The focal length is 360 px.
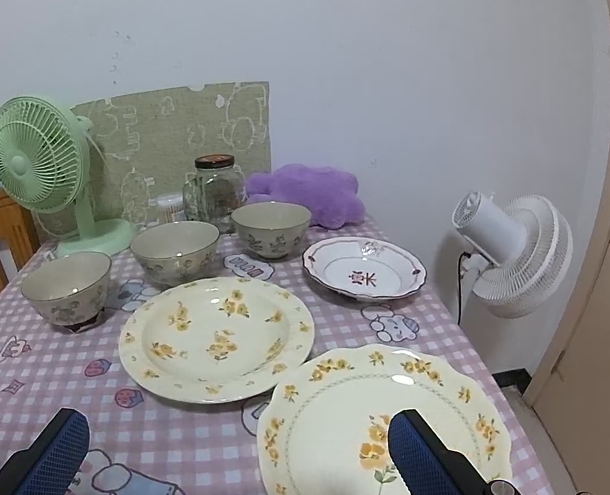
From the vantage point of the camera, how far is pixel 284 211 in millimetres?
609

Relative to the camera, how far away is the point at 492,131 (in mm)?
789

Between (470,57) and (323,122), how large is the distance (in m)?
0.413

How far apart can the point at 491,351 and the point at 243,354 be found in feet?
3.670

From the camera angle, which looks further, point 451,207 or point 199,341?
point 451,207

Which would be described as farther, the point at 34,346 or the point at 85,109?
the point at 85,109

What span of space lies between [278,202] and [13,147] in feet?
1.498

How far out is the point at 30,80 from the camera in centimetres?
53.6

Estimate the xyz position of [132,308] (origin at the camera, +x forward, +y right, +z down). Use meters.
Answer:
(0.439, -0.231, 0.079)

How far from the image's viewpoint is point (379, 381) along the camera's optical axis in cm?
32.5

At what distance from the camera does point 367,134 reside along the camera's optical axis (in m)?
0.747

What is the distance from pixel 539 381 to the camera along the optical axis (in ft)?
3.728

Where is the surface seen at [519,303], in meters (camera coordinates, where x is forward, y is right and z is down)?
(0.635, 0.445, 0.091)

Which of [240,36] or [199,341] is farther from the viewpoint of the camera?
[240,36]

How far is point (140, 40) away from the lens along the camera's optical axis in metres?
0.572

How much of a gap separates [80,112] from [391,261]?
26.04 inches

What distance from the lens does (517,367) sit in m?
1.229
